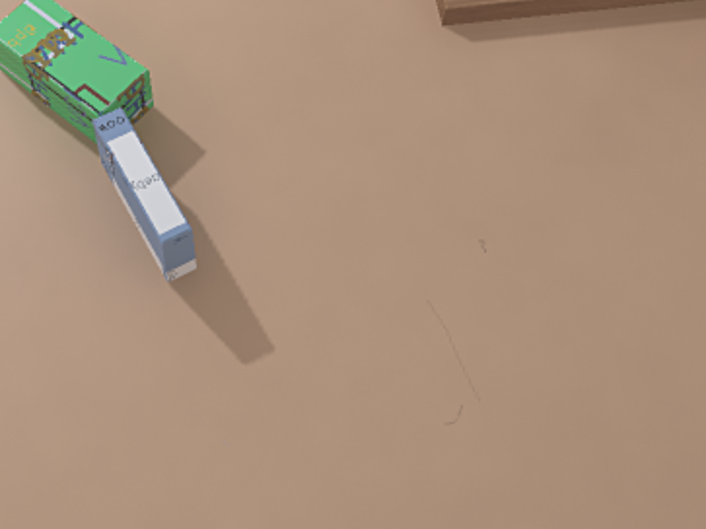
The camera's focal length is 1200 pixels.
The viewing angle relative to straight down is 25 deg.
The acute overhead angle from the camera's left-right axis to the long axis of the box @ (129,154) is 59 deg.
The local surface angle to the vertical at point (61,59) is 90 deg.
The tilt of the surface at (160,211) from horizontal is 1 deg.
